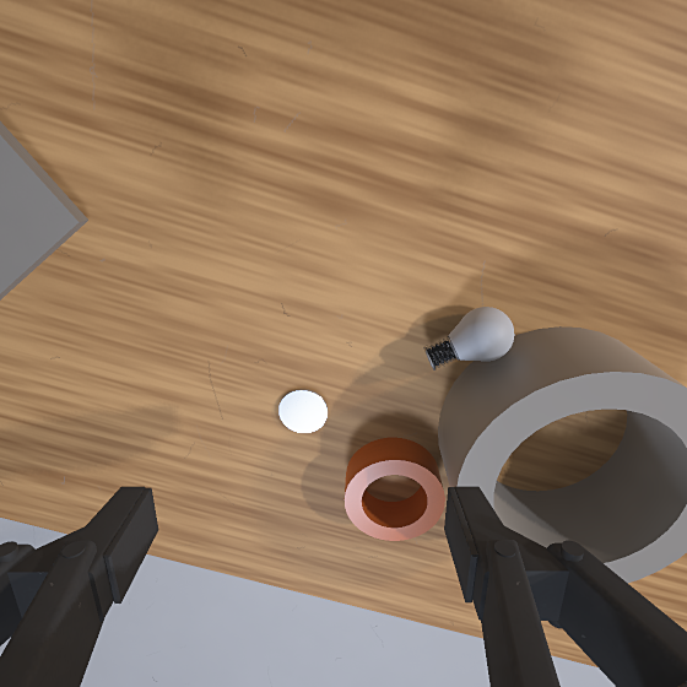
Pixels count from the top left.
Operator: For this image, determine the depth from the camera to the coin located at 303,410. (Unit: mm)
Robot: 226
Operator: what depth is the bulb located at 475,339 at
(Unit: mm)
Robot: 189
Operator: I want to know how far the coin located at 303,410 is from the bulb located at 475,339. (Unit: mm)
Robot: 90
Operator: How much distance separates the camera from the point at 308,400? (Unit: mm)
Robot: 224
